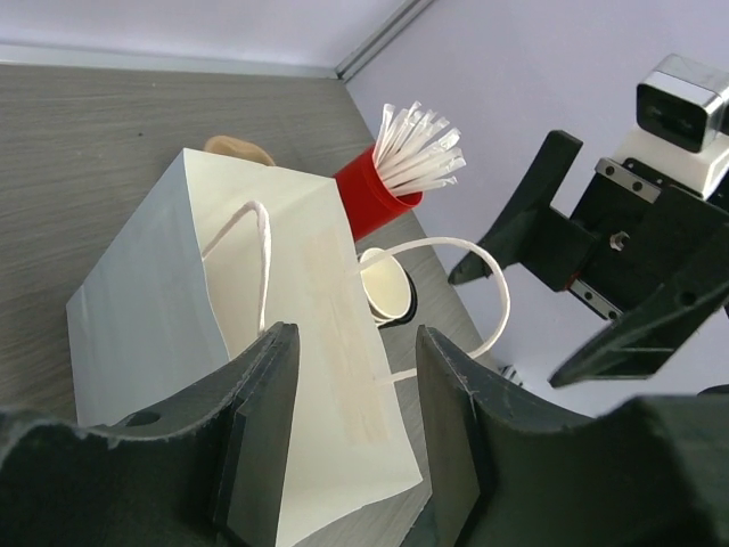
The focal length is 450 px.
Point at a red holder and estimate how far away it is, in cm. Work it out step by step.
Position in the image: (370, 205)
Edge pixels: (355, 160), (390, 220)
Span in the image = sqrt((390 - 355)^2 + (220 - 160)^2) = 69 px
True span: about 9.6 cm
Distance = focal length * true span / span in the image = 450 * 9.6 / 69 = 62.6 cm
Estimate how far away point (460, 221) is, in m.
0.919
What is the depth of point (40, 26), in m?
0.486
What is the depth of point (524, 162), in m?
0.818
